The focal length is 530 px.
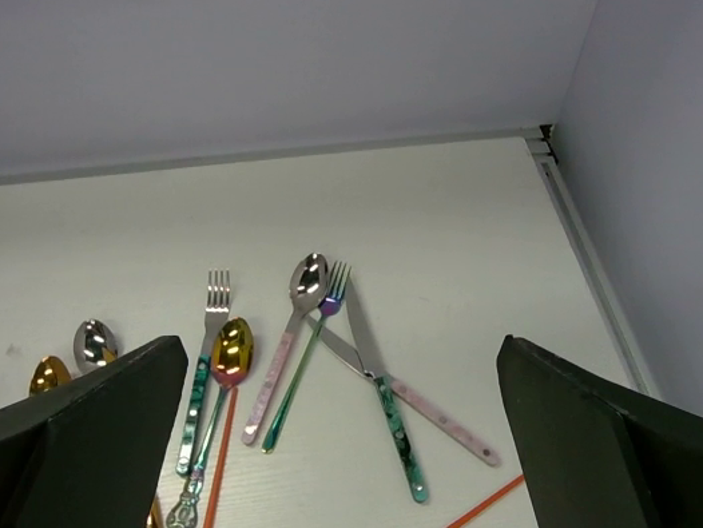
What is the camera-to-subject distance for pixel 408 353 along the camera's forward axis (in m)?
0.521

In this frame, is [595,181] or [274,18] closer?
[274,18]

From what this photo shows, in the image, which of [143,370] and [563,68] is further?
[563,68]

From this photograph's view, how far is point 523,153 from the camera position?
27.10 inches

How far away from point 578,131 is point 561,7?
14.9 cm

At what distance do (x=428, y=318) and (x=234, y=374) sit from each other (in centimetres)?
20.2

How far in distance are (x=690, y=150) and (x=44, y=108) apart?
2.324 ft

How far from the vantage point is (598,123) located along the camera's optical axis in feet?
2.038

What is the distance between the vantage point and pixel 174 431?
1.579 feet

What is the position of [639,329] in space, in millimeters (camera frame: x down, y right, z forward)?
(68, 299, 549)

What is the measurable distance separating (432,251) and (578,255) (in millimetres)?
162

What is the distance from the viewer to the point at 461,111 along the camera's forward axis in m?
0.709

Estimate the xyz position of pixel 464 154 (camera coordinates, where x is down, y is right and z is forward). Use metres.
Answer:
(-0.142, 0.146, 0.691)

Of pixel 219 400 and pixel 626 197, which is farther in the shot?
pixel 626 197

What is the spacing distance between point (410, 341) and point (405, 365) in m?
0.028

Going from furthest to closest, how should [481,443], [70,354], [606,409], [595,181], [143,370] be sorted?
[595,181] → [70,354] → [481,443] → [143,370] → [606,409]

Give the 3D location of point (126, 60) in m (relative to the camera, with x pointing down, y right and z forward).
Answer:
(-0.235, -0.261, 0.604)

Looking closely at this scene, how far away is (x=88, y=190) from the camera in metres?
0.673

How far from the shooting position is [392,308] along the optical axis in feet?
1.814

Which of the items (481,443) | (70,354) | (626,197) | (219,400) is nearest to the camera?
(481,443)

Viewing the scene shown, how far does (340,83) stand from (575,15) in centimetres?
28.3

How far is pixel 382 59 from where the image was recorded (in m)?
0.637

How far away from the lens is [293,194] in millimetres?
657
